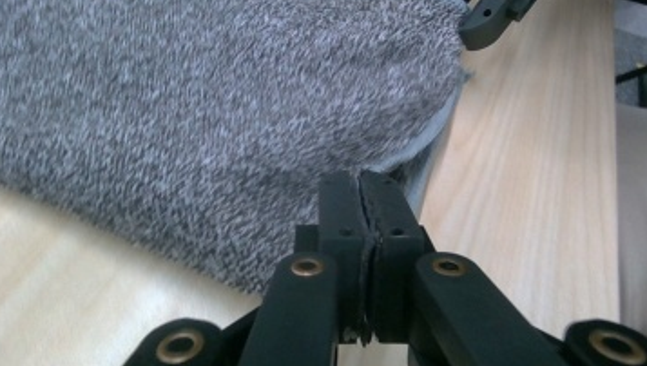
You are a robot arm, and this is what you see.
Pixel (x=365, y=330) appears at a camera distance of 8cm.
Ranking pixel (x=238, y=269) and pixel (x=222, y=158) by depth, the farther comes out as pixel (x=222, y=158).
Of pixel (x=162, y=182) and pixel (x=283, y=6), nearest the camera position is pixel (x=162, y=182).
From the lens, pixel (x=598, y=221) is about 16cm away.
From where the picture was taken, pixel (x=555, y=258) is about 15cm away.
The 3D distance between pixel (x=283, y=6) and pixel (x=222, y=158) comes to 9cm.
